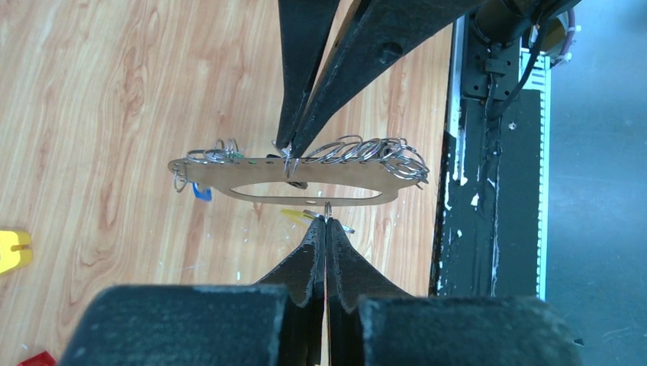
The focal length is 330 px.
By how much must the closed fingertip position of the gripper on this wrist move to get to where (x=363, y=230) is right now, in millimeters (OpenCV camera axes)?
(40, 33, 226)

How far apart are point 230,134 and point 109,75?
0.15 metres

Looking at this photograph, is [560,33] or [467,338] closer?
[467,338]

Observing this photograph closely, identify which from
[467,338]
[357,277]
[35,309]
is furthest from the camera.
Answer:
[35,309]

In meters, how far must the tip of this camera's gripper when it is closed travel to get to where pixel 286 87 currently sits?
0.06

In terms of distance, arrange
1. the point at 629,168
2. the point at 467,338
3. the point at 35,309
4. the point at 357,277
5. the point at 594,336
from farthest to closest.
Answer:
the point at 629,168 > the point at 594,336 > the point at 35,309 > the point at 357,277 > the point at 467,338

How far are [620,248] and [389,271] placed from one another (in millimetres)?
289

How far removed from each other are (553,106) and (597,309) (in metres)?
0.25

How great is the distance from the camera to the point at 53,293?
0.34 meters

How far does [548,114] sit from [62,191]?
576 millimetres

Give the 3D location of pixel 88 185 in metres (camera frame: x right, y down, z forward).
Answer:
(-0.262, -0.001, 0.355)

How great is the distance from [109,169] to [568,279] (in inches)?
21.29

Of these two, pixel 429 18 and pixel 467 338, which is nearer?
pixel 467 338

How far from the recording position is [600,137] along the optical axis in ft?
1.36

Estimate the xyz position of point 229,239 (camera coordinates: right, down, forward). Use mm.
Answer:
(-110, 59, 361)

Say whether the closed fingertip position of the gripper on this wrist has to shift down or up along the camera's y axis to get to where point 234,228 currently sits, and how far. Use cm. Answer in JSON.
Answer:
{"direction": "down", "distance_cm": 2.9}

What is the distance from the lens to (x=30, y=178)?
0.35 meters

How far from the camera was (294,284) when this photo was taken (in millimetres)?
78

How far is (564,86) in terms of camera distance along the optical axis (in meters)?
0.42

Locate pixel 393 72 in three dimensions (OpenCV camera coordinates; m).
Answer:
(0.078, -0.140, 0.405)

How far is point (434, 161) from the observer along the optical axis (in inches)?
15.51

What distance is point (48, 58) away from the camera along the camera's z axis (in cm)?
37.0

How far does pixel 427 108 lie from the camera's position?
0.40m

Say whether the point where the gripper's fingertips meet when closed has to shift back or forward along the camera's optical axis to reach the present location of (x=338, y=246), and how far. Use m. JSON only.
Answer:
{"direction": "back", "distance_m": 0.041}

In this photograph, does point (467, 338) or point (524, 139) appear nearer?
point (467, 338)

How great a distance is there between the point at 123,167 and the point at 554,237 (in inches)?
19.82

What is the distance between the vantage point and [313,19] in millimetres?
99
